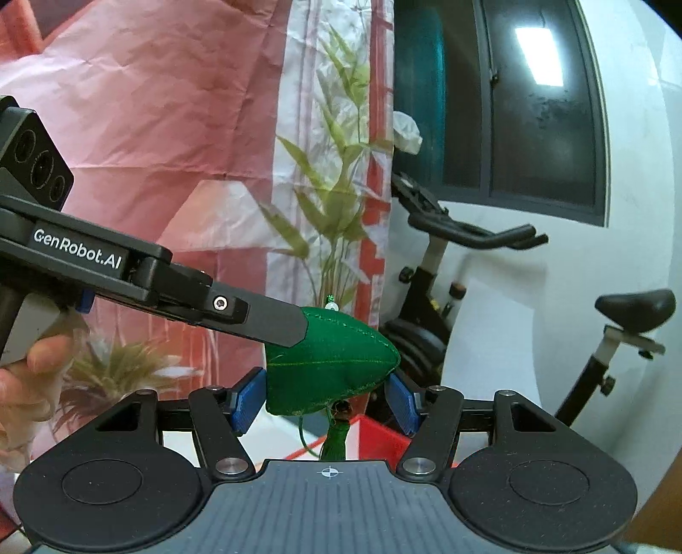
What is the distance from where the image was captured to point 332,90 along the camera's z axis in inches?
24.18

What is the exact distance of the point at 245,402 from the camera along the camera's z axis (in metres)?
0.099

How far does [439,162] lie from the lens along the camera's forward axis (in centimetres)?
130.4

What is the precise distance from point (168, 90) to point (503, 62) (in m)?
1.372

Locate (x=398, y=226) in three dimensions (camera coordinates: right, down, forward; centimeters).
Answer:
(24.3, -23.6, 102.9)

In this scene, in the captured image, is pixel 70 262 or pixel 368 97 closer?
pixel 70 262

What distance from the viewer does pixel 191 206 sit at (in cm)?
47.2

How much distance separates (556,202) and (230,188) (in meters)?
1.131

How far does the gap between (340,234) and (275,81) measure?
380 millimetres

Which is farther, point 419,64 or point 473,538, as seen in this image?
point 419,64

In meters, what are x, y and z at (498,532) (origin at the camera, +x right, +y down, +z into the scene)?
(0.028, 0.038, 0.035)

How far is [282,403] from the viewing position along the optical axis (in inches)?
5.03

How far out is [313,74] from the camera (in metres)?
0.566

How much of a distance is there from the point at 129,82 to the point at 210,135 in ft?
0.574

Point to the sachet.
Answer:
[328,367]

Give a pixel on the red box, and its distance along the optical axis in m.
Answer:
(380, 439), 0.391 m

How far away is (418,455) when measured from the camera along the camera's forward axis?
6.0 centimetres

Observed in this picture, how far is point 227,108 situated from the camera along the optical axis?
18.33 inches

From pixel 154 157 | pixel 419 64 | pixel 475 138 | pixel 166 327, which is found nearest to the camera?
pixel 154 157
